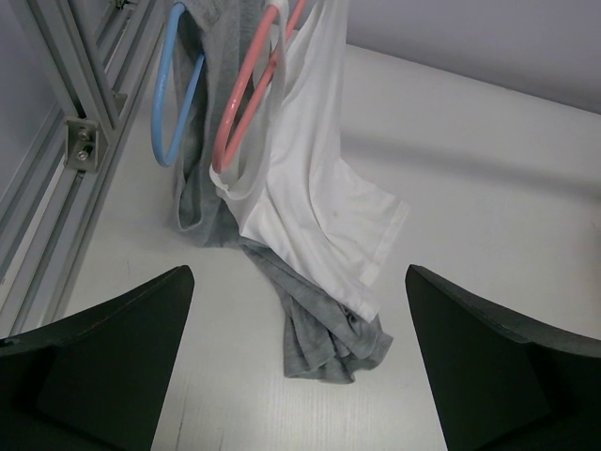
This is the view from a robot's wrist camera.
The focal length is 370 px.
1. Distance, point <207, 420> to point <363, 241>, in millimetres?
approx 282 millimetres
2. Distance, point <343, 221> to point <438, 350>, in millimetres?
approx 391 millimetres
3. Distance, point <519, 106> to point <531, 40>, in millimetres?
approx 114 millimetres
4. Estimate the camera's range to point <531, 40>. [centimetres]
Approximately 66.0 centimetres.
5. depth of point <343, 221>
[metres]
I'd say 0.505 metres.
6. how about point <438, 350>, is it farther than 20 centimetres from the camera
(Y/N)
N.
